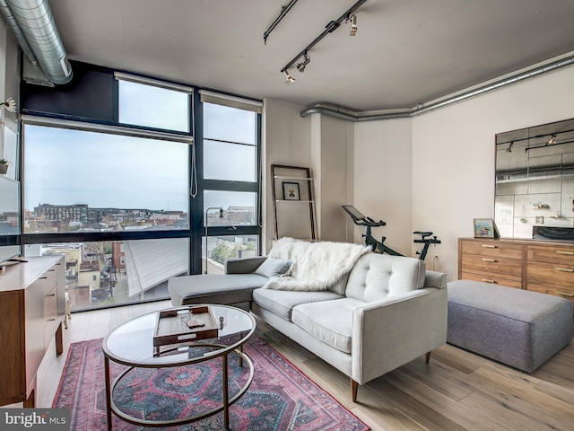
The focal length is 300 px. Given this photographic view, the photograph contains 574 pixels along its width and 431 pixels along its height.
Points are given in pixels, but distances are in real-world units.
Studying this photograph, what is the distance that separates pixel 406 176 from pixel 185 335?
4196 millimetres

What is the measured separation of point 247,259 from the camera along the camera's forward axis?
3.54m

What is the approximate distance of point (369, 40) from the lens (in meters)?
2.97

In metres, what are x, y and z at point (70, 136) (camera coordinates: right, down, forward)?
(-2.48, -0.91, 3.40)

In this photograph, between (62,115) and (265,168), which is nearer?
(62,115)

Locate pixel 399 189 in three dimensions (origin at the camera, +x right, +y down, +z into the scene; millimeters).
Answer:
(1822, -414, 4805)

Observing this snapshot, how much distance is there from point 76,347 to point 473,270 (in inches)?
161

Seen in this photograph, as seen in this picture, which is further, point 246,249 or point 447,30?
point 246,249

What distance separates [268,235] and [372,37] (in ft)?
9.16

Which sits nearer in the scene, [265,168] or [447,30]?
[447,30]

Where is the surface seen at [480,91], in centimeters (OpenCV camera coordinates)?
(247, -159, 380)

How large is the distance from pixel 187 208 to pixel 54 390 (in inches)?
96.9

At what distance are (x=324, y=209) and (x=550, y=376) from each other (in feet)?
10.5

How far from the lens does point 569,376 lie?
6.75 ft

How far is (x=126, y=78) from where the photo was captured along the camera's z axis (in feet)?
11.8

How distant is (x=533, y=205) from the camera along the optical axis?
11.1 ft

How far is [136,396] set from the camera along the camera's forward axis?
184 cm

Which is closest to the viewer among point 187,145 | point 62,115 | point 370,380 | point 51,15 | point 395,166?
point 370,380

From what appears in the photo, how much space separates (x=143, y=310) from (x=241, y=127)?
2844mm

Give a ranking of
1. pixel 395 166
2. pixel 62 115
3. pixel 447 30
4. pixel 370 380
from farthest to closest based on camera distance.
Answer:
pixel 395 166 → pixel 62 115 → pixel 447 30 → pixel 370 380

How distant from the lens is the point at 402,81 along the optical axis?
3883mm

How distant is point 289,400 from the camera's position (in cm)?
180

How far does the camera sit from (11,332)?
1.47 meters
